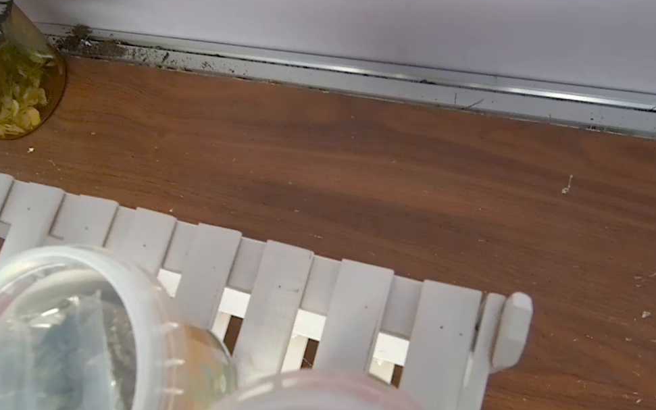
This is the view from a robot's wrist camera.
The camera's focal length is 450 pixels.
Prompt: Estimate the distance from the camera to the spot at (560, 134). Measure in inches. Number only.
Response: 18.8

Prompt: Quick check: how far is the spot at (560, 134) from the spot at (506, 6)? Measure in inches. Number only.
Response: 5.1

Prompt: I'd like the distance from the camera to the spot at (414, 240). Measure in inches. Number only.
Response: 18.0

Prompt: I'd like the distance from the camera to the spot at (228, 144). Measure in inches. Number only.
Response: 21.6

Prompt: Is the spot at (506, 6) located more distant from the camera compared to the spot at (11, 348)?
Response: Yes.

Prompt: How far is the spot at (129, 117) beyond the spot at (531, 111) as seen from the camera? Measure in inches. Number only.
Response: 4.0

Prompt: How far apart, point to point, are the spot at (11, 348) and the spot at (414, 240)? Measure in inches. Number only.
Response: 15.2

